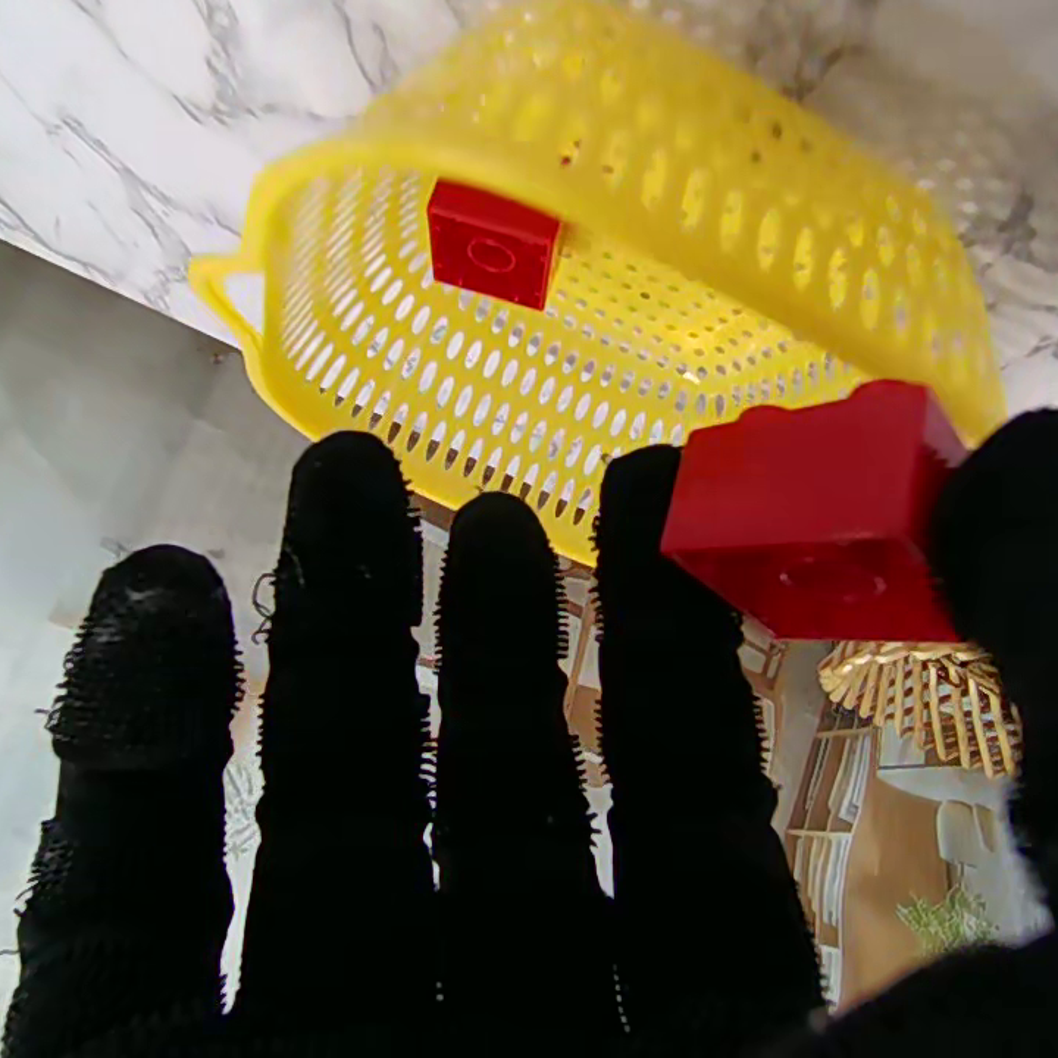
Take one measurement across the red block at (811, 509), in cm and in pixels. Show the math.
Physical size ≈ 2.8 cm
Endpoints: (671, 506), (928, 512)
Apparent size = √((928 - 671)² + (512 - 506)²) = 257 px
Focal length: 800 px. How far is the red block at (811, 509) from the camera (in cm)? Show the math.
Distance from the camera = focal length · physical size / apparent size = 800 · 2.8 / 257 = 8.7 cm
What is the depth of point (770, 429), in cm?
9.2
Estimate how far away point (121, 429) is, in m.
0.589
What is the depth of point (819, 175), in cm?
14.5
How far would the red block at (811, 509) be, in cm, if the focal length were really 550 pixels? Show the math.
Distance from the camera = focal length · physical size / apparent size = 550 · 2.8 / 257 = 6.0 cm
